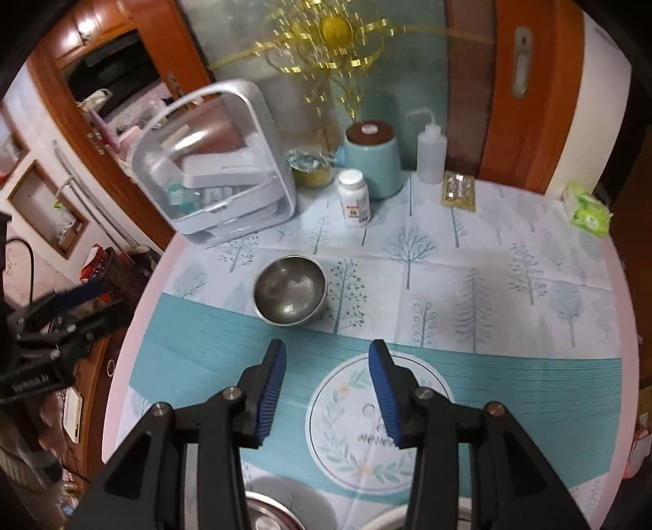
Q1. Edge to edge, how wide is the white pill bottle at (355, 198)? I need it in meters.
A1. 0.048 m

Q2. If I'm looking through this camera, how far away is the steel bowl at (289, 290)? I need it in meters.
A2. 0.371 m

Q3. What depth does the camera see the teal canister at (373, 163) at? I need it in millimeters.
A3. 391 mm

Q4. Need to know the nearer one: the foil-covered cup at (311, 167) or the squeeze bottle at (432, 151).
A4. The squeeze bottle

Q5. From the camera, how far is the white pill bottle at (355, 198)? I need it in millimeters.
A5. 384 mm

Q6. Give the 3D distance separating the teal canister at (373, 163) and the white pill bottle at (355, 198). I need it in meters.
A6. 0.077 m

